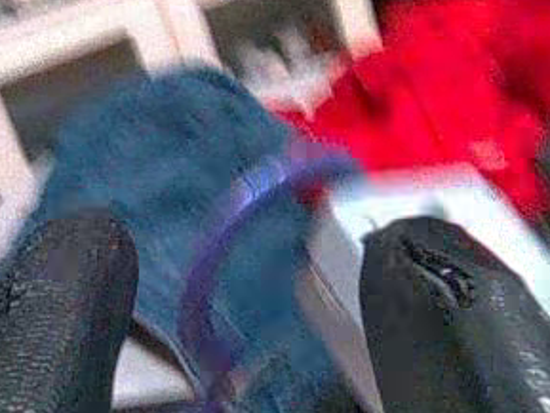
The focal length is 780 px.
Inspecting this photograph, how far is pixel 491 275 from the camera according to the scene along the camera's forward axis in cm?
8.2

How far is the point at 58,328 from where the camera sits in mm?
68

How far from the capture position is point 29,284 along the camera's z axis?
0.074 meters

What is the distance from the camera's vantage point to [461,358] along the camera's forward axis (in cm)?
7.3

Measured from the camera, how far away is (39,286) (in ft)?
0.242

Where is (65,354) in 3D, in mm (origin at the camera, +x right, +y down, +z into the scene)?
(-18, 13, 66)

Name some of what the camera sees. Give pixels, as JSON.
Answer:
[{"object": "purple hook", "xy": [210, 257]}]

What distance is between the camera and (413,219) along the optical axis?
3.80 inches

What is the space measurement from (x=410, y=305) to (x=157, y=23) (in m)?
1.166

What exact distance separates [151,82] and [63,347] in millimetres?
516

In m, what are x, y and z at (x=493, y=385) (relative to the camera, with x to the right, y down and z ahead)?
(0.018, 0.015, 0.069)

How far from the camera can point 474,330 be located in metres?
0.074

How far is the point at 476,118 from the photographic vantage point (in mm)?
390
